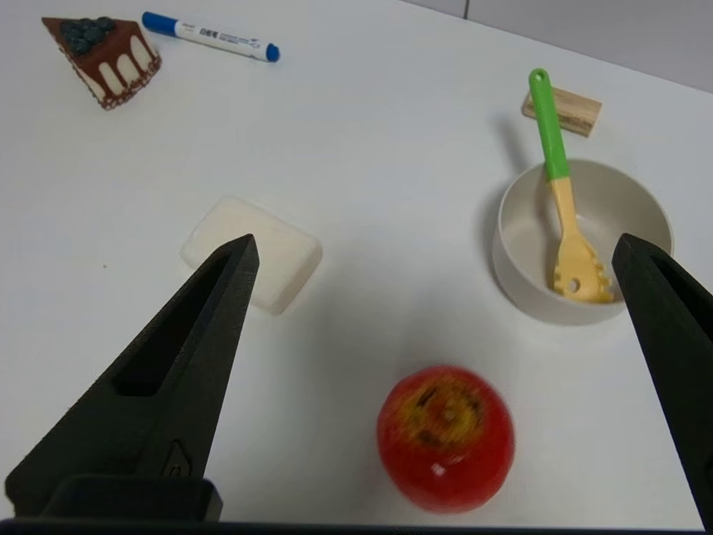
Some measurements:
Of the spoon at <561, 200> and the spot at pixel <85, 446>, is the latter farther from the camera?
no
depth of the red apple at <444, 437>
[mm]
about 241 millimetres
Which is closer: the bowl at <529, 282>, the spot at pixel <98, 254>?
the bowl at <529, 282>
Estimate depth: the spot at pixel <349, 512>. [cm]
about 28.7 centimetres
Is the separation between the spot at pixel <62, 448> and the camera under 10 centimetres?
yes
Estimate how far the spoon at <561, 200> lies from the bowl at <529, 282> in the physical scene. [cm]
about 8.0 centimetres
